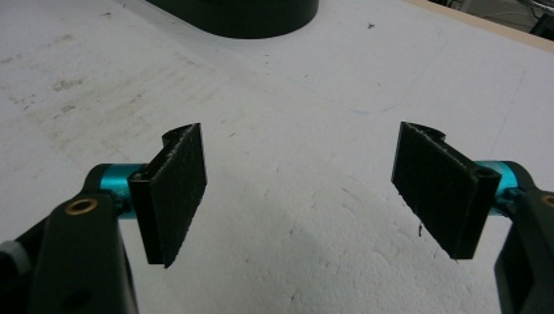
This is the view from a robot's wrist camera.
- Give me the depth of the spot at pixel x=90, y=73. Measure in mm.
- It's 235 mm away.
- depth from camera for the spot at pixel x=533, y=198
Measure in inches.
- 2.8 in or so.
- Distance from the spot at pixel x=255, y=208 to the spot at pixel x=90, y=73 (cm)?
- My estimate is 18.8 cm.
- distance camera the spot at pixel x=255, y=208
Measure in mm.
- It's roughly 163 mm from the lens.
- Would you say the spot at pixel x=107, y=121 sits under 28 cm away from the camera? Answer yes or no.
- Yes.
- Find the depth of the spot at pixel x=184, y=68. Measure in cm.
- Around 24.2 cm.
